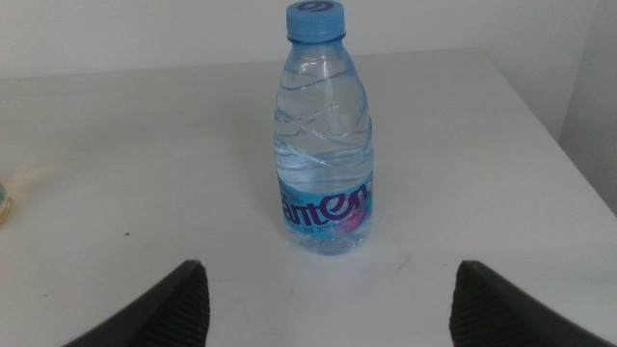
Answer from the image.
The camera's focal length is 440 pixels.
Straight-line distance, gripper fingertips to the bottle seen at [322, 117], in centimetres? No need to be exact. Tell me briefly.
=> Around 15 cm to the bottle seen at [322, 117].
